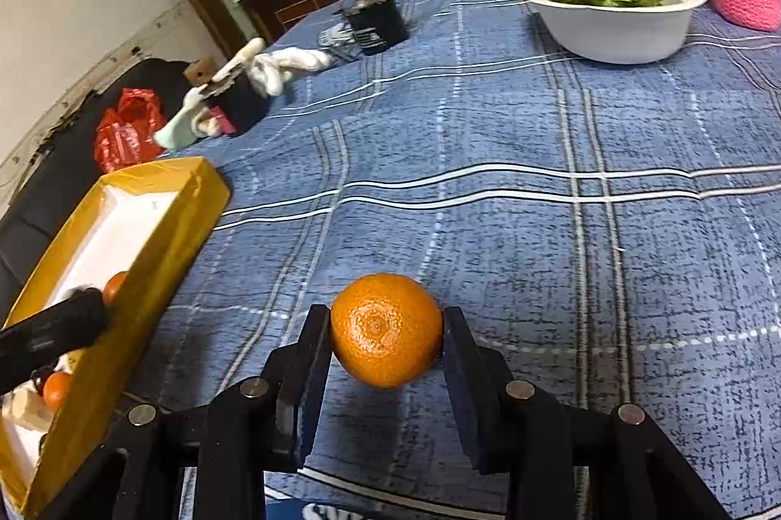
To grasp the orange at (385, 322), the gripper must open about 3 centimetres.
